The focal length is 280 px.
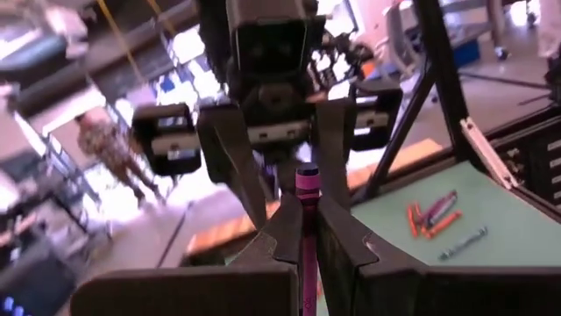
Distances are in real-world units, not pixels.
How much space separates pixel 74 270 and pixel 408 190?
120.39 inches

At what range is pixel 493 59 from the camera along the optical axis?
3051 millimetres

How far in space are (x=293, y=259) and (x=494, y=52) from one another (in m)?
4.044

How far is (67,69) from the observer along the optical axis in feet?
10.079

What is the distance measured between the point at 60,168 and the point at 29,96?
2.828ft

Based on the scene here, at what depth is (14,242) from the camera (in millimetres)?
2278

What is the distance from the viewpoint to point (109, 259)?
105.60 inches

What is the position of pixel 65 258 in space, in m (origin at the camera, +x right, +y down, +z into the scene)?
(-1.959, 0.879, 2.525)

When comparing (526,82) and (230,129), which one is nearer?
(230,129)

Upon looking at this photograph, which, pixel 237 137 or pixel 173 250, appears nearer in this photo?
pixel 237 137

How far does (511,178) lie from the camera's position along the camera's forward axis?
48.8 centimetres

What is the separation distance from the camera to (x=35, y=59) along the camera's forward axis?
8.969 feet

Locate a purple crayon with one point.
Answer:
(306, 230)

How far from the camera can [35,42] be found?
8.751ft

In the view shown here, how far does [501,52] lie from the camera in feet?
9.825

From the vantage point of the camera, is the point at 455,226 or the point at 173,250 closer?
the point at 455,226

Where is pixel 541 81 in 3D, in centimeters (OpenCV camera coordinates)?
(201.8, -62.1, 219.3)

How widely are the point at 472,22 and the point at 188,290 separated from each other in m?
4.089
